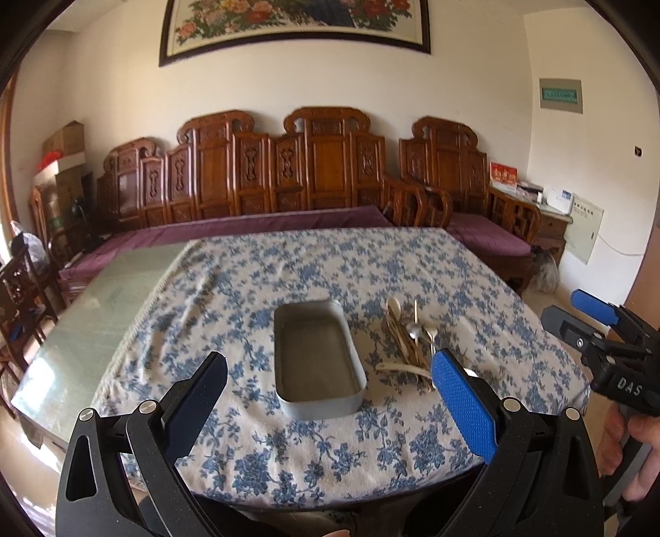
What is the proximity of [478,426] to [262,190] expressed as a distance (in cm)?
153.7

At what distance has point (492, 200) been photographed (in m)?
1.454

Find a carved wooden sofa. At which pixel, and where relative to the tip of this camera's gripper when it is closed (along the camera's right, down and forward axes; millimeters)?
[288, 174], offset (-244, -670, 1271)

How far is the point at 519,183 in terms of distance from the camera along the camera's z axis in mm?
1464

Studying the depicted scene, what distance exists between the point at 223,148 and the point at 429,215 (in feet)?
4.088

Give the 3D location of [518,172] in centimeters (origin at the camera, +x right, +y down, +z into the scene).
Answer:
(156.9, -90.0, 153.4)

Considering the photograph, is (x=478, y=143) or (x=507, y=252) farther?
(x=478, y=143)

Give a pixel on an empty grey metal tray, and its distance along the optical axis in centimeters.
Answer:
[317, 364], 40.7 centimeters

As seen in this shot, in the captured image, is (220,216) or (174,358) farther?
(220,216)

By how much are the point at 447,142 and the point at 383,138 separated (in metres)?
0.464

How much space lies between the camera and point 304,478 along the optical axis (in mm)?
241

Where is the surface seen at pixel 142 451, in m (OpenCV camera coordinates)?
(-0.053, 0.048, 0.044)

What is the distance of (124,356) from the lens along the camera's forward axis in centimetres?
37.9

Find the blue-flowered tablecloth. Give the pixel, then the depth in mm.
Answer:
[288, 272], 656 mm

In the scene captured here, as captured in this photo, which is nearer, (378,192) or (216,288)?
(216,288)

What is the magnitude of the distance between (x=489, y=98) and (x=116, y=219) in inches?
114.35

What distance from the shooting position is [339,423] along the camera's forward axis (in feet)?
1.035

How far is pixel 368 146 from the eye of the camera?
4.530 feet

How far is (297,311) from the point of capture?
1.559 feet

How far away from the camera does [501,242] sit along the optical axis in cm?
109.9

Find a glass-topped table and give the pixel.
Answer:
(103, 305)
